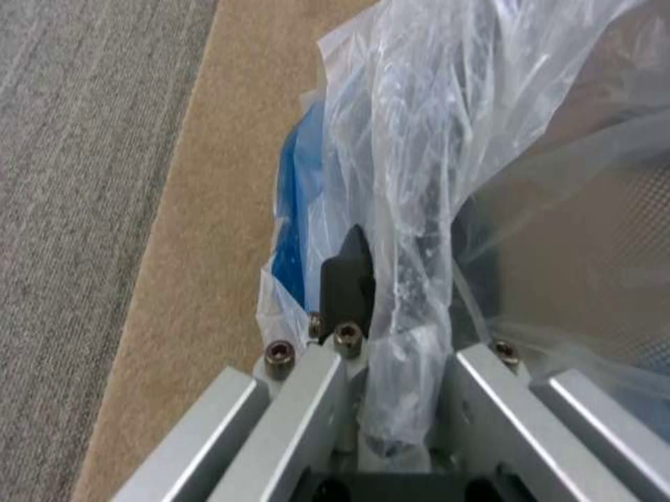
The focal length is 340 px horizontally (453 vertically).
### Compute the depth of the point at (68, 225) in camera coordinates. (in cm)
Estimated at 40.5cm.

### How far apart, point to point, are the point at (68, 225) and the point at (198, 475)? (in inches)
Close to 17.9in.

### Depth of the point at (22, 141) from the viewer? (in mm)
The camera is 443mm from the point at (22, 141).

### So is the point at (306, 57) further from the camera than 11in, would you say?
yes

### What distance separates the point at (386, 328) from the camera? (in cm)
9.6cm.

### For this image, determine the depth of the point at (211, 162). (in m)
Estimated at 0.431m.

